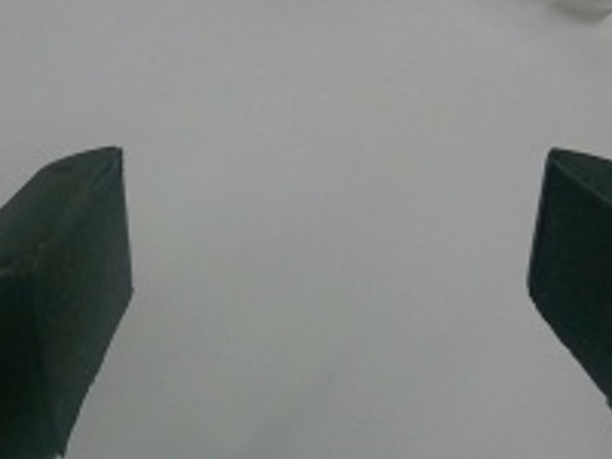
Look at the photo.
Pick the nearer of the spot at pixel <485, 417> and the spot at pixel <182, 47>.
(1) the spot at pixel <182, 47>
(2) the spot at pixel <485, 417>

(2) the spot at pixel <485, 417>

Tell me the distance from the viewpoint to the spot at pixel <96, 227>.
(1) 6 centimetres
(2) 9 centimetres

(2) 9 centimetres

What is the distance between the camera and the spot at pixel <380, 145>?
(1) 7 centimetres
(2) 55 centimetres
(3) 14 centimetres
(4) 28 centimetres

(4) 28 centimetres

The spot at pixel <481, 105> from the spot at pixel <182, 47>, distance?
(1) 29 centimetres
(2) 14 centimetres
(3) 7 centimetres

(2) 14 centimetres

